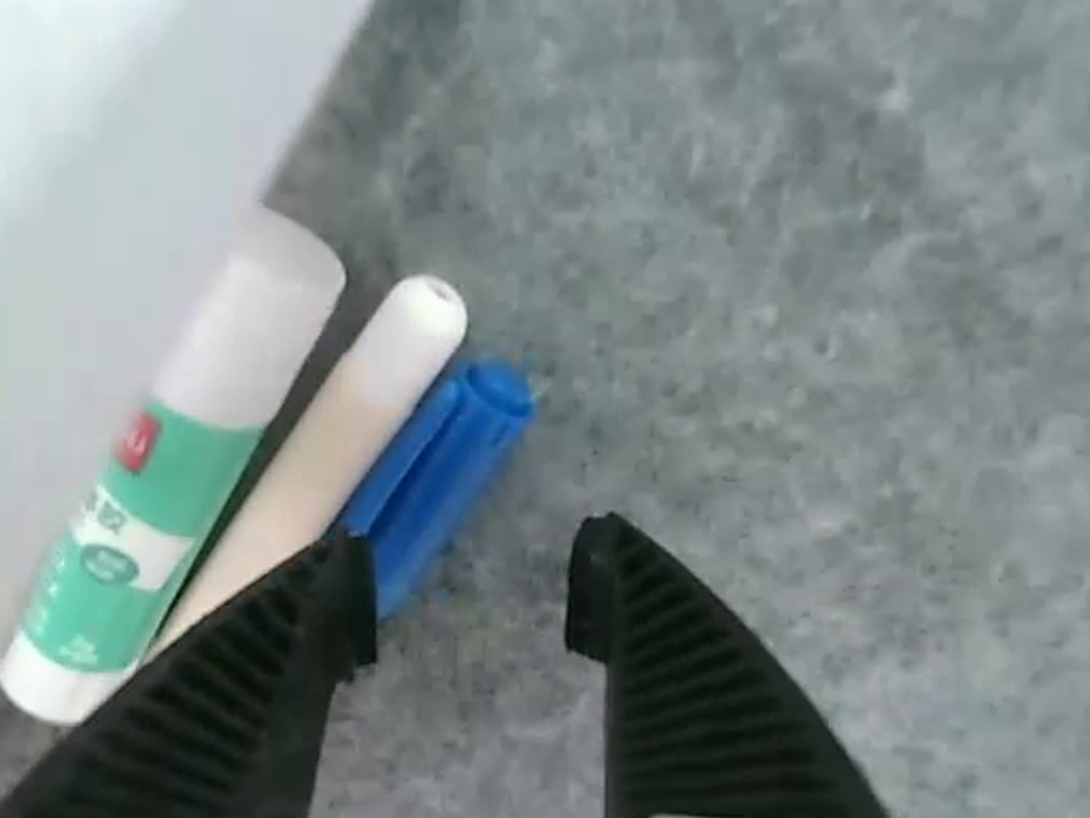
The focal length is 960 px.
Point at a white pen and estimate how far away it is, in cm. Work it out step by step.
Position in the image: (364, 398)
Edges: (280, 449), (348, 498)
Apparent span = √((348 − 280)² + (498 − 449)²) = 84 px
True span ≈ 1.2 cm
Depth = focal length × true span ÷ apparent span = 960 × 1.2 ÷ 84 = 13.7 cm
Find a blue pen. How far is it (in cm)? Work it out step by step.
Position in the image: (438, 470)
Edges: (388, 450), (467, 508)
Apparent span = √((467 − 388)² + (508 − 450)²) = 98 px
True span ≈ 1.4 cm
Depth = focal length × true span ÷ apparent span = 960 × 1.4 ÷ 98 = 13.7 cm
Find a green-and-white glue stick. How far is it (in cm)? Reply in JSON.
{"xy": [164, 504], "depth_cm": 12.6}
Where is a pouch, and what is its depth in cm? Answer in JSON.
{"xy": [15, 164], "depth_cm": 11.7}
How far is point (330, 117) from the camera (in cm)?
11.3
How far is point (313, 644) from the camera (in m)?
0.114
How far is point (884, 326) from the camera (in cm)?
12.2
